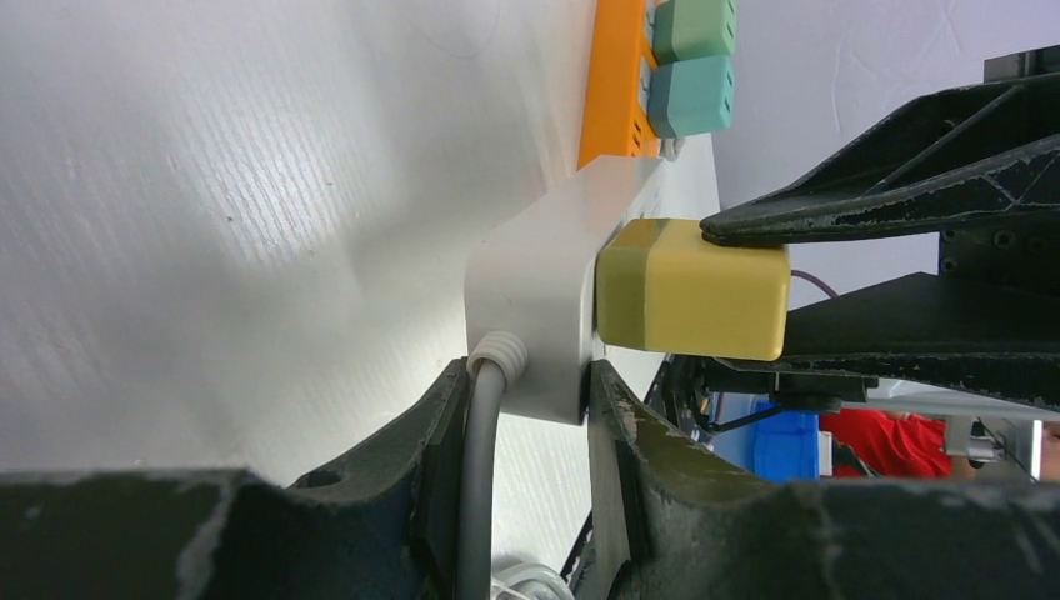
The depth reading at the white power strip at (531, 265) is 13.0 cm.
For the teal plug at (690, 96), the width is 4.9 cm.
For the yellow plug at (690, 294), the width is 4.4 cm.
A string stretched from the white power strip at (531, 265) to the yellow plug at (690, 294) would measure 3.8 cm.
